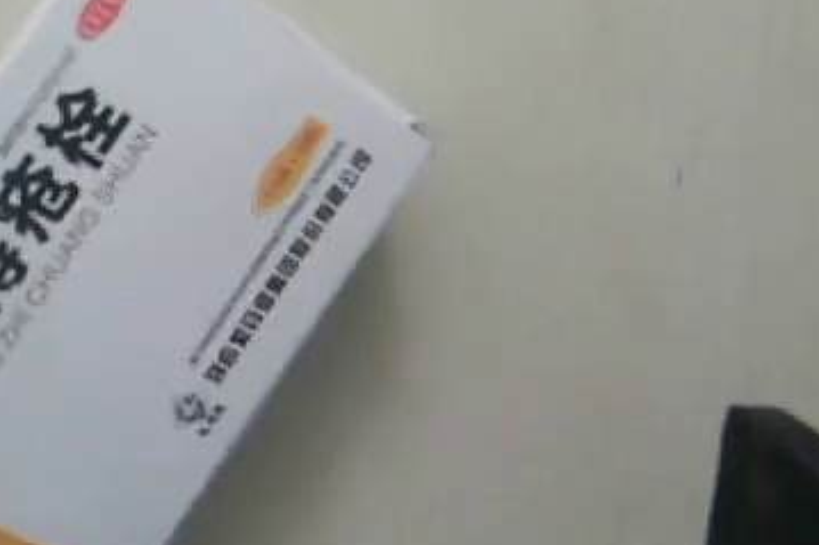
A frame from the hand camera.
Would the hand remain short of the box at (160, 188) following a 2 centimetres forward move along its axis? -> yes
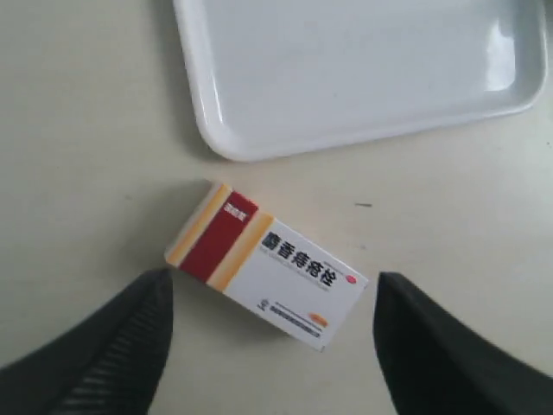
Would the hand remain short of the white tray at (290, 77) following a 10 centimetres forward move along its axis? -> yes
